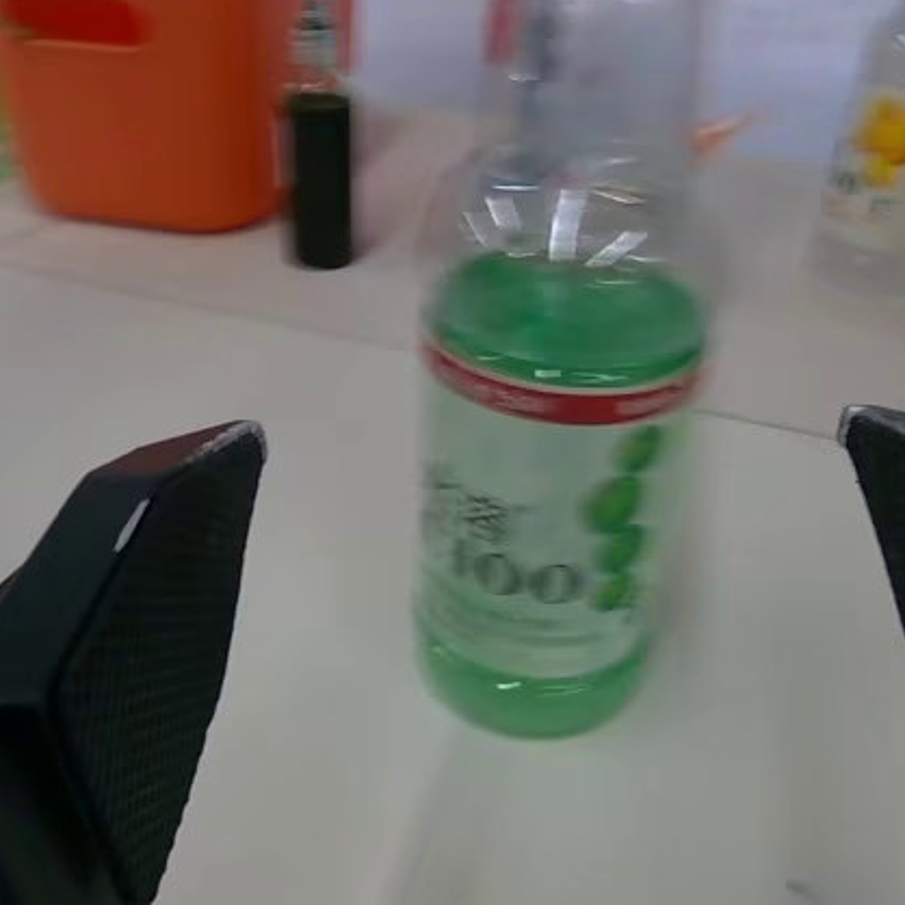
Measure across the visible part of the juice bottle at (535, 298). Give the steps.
Real size ≈ 5.4 cm
Endpoints: (432, 295), (698, 303)
Size in pixels = √((698 − 432)² + (303 − 295)²) = 266 px
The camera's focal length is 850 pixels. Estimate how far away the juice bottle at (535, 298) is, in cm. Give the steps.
Distance = focal length × real size ÷ size in pixels = 850 × 5.4 ÷ 266 = 17.3 cm
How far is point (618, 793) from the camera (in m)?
0.20
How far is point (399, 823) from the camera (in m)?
0.20
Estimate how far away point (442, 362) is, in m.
0.17
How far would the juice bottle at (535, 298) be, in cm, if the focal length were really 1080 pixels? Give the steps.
Distance = focal length × real size ÷ size in pixels = 1080 × 5.4 ÷ 266 = 21.9 cm
